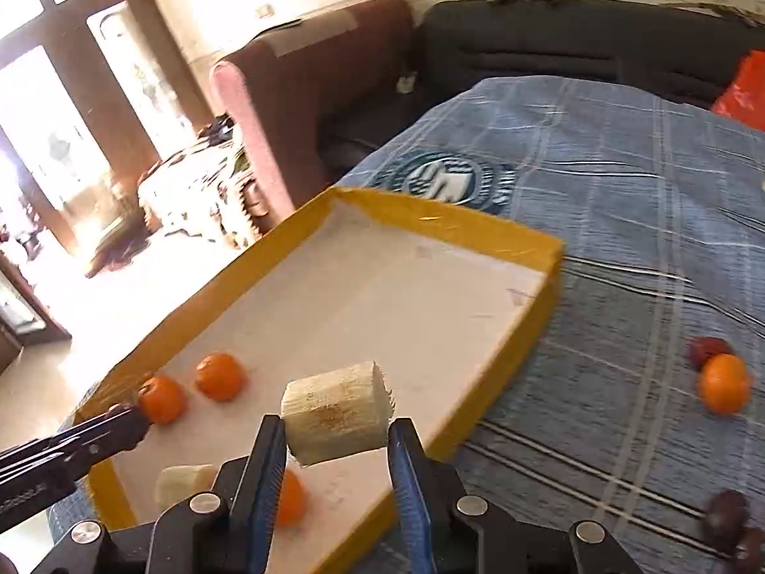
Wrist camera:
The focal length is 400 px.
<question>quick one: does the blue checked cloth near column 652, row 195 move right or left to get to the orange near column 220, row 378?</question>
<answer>Left</answer>
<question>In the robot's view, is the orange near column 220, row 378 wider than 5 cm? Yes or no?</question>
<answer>No</answer>
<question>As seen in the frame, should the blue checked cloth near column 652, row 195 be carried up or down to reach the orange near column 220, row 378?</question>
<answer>Down</answer>
